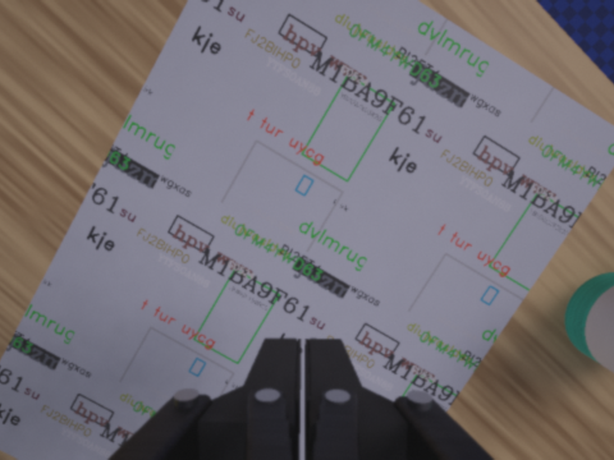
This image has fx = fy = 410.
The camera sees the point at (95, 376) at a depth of 8.1 inches.
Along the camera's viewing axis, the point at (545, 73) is 7.5 inches out.
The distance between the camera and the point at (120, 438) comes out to 8.3 inches.
